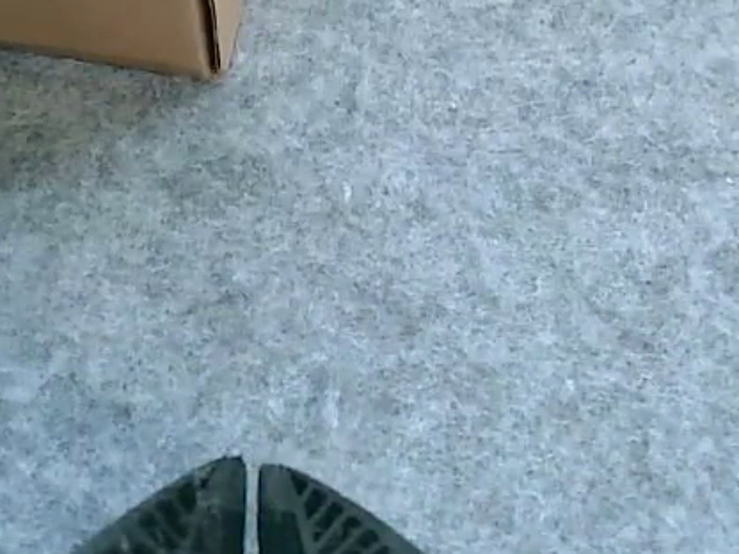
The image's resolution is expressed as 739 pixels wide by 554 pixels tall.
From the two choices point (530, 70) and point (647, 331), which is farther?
point (530, 70)

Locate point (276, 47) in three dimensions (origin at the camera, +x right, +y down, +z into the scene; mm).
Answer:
(-23, -55, 197)

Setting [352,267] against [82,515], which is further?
[352,267]

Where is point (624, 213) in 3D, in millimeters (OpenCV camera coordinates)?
(58, -14, 189)

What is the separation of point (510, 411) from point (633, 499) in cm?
3.0

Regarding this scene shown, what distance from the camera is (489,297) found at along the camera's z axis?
177 mm

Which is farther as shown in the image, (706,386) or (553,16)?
(553,16)

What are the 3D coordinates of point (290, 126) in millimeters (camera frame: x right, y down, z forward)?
(-18, -35, 189)

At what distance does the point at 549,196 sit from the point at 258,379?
79mm

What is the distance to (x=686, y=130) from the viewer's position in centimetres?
19.9

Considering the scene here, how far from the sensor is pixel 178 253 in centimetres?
17.3

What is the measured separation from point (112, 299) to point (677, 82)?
144 mm

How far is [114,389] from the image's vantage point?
16.1 cm

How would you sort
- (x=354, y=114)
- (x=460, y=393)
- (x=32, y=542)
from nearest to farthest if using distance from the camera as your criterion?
1. (x=32, y=542)
2. (x=460, y=393)
3. (x=354, y=114)

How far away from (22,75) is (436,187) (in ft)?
0.326

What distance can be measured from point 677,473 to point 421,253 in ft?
0.230

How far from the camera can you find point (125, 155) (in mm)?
181

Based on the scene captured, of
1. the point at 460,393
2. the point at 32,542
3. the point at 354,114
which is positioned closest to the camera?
the point at 32,542

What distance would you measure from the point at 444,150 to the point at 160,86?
2.68 inches

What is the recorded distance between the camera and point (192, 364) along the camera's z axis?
0.164 meters

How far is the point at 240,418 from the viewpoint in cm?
16.1

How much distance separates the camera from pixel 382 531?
0.109 meters

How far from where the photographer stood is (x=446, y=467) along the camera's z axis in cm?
16.2
